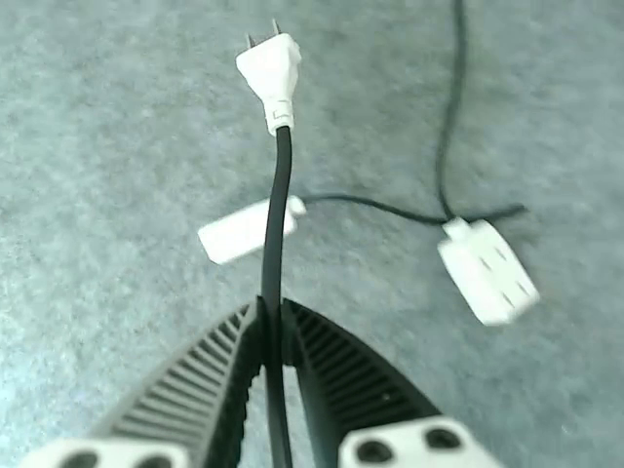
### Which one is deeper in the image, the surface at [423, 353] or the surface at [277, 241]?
the surface at [423, 353]

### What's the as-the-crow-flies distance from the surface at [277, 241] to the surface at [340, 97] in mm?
154 mm

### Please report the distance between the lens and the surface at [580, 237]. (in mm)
248 mm

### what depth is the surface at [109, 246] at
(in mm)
274 mm

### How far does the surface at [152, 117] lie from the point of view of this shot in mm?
268 mm

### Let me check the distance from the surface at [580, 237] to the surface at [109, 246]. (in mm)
278 mm

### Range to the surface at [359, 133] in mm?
258 mm

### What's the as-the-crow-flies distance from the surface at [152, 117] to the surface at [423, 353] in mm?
216 mm

